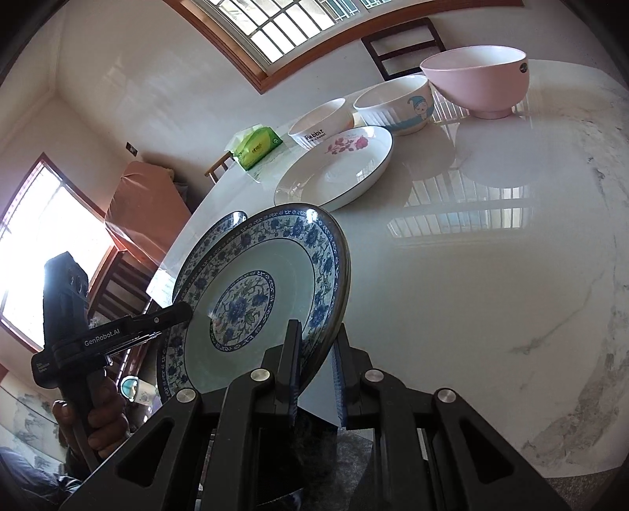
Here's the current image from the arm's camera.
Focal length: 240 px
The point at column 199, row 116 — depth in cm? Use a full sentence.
Along the camera's viewing axis, the point at column 199, row 116 is 139.3 cm out.
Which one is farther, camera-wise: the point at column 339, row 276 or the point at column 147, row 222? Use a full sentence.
Out of the point at column 339, row 276 and the point at column 147, row 222, the one further from the camera is the point at column 147, row 222.
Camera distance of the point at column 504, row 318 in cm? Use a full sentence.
The point at column 504, row 318 lies at roughly 10.8 cm from the camera.
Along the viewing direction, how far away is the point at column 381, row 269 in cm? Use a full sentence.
The camera sees the point at column 381, row 269 at a depth of 18.4 cm.
